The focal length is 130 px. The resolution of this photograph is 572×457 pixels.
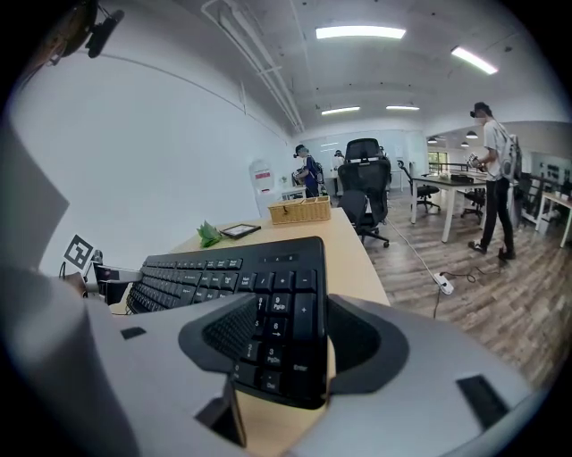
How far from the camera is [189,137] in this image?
2.663 feet

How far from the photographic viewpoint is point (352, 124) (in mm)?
3816

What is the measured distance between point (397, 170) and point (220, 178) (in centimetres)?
553.0

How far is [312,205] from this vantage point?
0.613 meters

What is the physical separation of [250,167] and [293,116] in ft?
8.836

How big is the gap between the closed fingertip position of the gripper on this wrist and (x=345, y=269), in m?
0.238

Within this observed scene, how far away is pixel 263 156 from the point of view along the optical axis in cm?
213.1

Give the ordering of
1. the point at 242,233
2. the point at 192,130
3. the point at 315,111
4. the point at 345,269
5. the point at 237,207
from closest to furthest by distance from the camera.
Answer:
the point at 345,269, the point at 242,233, the point at 192,130, the point at 237,207, the point at 315,111

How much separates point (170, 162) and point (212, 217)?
53.9 cm

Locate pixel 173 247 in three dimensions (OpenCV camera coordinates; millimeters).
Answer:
(-730, 119, 707)

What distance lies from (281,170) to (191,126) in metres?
2.283

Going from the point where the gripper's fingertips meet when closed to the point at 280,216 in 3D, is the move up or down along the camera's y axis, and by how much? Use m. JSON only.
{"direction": "up", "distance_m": 0.117}

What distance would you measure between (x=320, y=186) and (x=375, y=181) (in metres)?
1.376

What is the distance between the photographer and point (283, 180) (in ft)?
9.664

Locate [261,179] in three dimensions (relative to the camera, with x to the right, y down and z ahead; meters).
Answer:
(-0.348, -0.649, 1.694)

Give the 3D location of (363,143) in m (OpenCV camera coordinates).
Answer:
(0.657, -0.750, 0.968)

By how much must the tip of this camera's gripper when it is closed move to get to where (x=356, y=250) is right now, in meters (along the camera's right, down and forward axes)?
(0.198, 0.007, 0.244)

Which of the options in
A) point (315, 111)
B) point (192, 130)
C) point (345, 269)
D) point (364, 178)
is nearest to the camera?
point (345, 269)

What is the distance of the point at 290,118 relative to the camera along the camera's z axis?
3025mm

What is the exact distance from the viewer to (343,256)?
339mm

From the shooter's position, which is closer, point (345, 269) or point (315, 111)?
point (345, 269)

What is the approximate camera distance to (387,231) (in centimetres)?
172.8

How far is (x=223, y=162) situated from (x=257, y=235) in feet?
3.488

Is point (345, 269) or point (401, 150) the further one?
point (401, 150)

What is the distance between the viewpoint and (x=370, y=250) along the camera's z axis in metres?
1.448

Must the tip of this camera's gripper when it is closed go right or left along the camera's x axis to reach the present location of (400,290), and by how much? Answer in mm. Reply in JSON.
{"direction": "right", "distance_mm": 925}

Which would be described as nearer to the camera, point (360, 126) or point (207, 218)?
point (207, 218)
